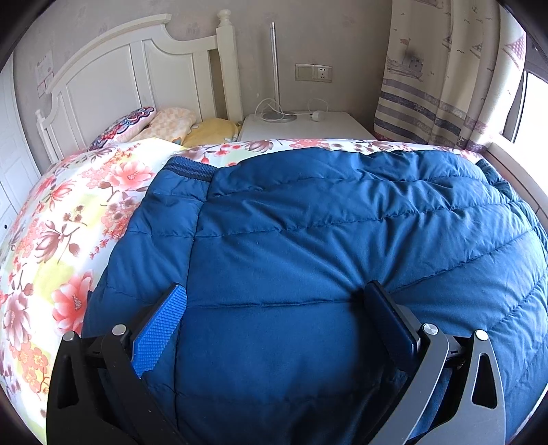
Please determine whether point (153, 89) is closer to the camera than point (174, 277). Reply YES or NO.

NO

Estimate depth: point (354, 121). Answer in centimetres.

about 83.2 centimeters

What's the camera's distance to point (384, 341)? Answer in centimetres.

about 8.0 centimeters

